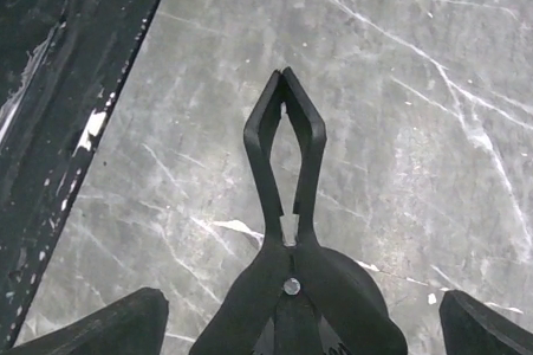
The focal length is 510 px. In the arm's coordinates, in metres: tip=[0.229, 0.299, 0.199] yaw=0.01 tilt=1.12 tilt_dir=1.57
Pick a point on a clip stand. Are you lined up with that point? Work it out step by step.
Clip stand: pixel (300, 341)
Spot straight below the gripper: (299, 303)
Gap right in the picture ≈ 0.001 m
Gap up in the picture ≈ -0.012 m
Picture right, in the arm's axes = (cos(yaw), sin(yaw)) = (cos(0.01), sin(0.01)) = (1.000, 0.010)
Picture up, in the arm's axes = (-sin(yaw), cos(yaw)) = (-0.010, 1.000)
Move = gap right × picture right + gap up × picture up = 0.001 × (1.000, 0.010) + (-0.012) × (-0.010, 1.000) = (0.001, -0.012) m
New position = tip + move = (0.229, 0.299) + (0.001, -0.012) = (0.230, 0.287) m
Length of the move = √(0.001² + (-0.012)²) = 0.012 m
Lined up (within 0.02 m)? 0.012 < 0.02, so yes
